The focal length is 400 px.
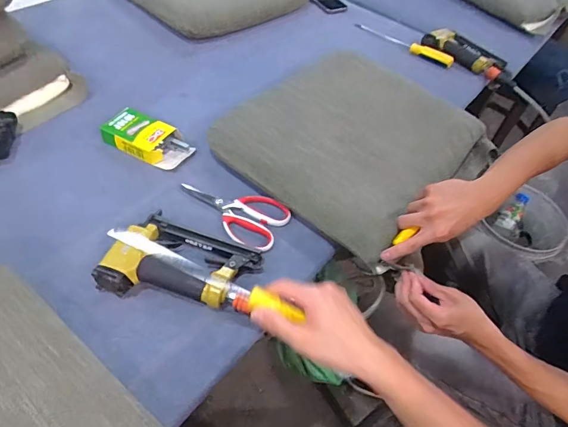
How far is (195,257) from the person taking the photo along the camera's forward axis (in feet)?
1.91

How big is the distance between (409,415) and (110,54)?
919 millimetres

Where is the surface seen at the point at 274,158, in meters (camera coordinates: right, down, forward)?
(-0.016, -0.091, 0.664)

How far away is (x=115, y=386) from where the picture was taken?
433 mm

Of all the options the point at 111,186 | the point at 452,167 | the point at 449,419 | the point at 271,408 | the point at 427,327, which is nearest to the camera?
the point at 449,419

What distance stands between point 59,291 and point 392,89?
691mm

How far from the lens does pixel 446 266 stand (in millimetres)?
992

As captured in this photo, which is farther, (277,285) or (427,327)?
(427,327)

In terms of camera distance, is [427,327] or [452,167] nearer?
[427,327]

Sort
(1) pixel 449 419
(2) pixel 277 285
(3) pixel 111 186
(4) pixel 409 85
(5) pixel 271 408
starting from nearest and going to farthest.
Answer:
(1) pixel 449 419 → (2) pixel 277 285 → (3) pixel 111 186 → (4) pixel 409 85 → (5) pixel 271 408

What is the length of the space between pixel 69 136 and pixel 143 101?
17.4 cm

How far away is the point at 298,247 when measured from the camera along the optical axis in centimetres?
63.1

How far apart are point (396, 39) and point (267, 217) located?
785 mm

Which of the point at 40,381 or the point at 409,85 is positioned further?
the point at 409,85

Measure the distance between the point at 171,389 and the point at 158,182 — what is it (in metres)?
0.34

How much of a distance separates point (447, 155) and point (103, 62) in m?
0.75

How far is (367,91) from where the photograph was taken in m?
0.82

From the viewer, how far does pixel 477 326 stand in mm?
568

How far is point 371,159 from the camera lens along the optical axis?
0.70 metres

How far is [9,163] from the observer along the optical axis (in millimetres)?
669

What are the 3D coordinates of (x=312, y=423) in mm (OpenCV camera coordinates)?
(84, 608, 1163)

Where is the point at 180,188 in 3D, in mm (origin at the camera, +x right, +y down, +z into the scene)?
(-175, -43, 679)

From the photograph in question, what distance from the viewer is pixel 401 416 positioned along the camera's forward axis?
1.339 feet
